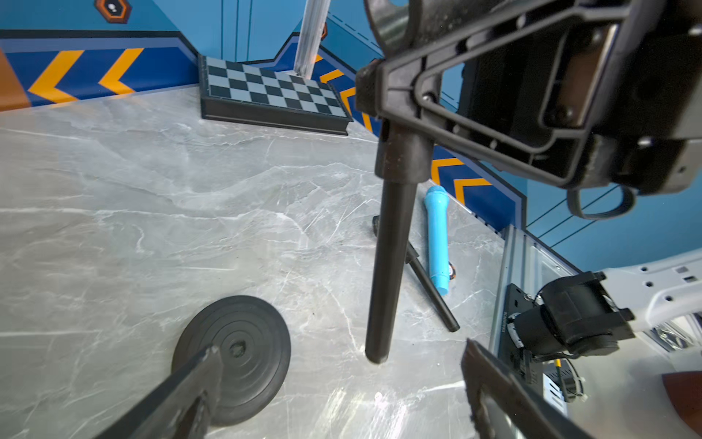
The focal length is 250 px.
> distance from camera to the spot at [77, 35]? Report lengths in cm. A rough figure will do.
36
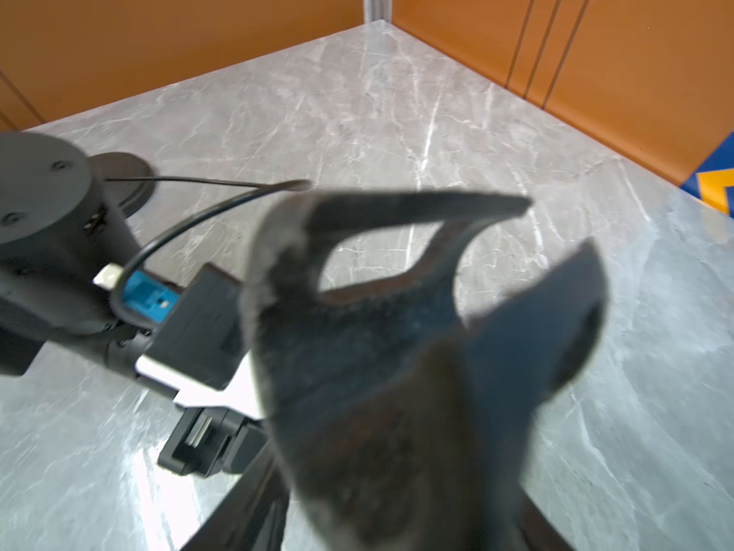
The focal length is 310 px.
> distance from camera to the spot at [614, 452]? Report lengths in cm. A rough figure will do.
21
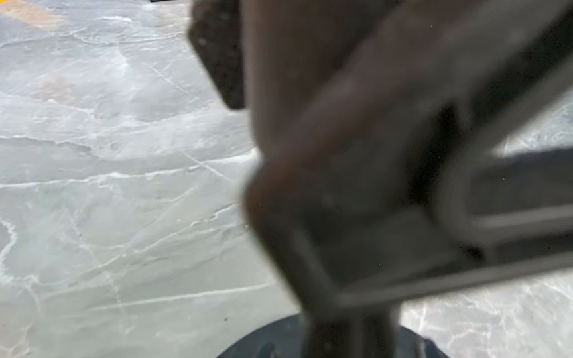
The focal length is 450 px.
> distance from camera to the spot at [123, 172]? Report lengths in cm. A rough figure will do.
25
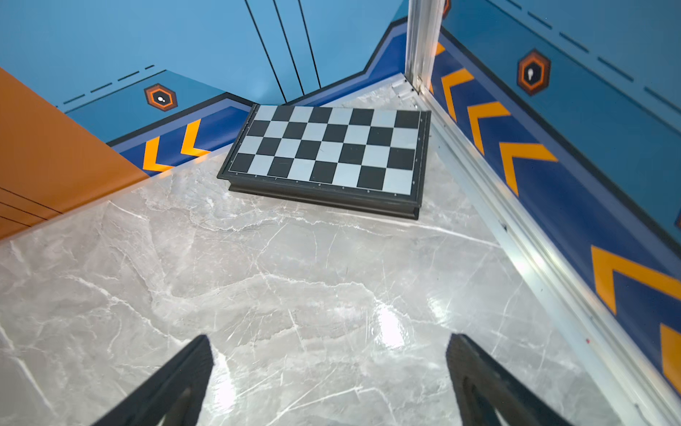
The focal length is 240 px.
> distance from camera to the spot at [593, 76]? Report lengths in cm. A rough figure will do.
24
